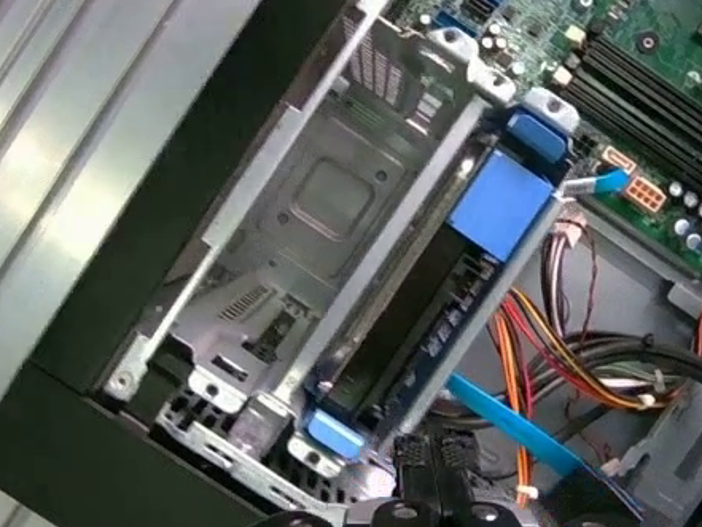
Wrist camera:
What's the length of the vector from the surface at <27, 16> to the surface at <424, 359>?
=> Roughly 29.2 centimeters.
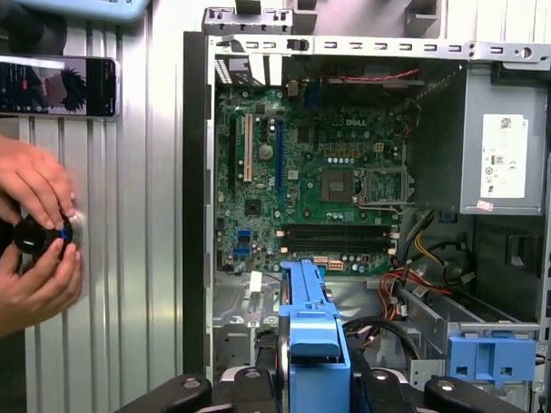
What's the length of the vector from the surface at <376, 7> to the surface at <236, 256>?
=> Roughly 37.9 centimeters.
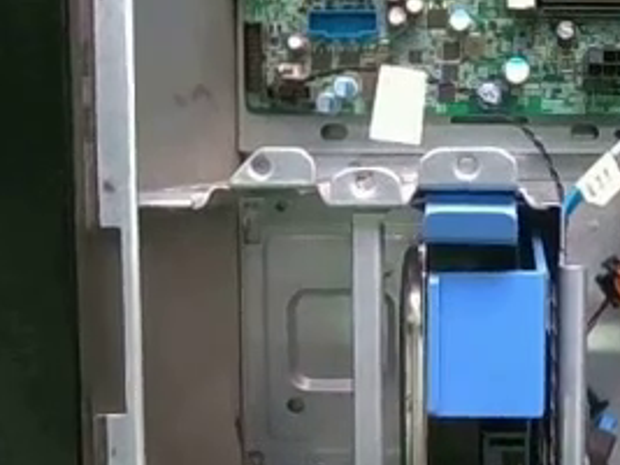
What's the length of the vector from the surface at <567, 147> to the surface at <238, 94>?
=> Roughly 11.2 centimeters.
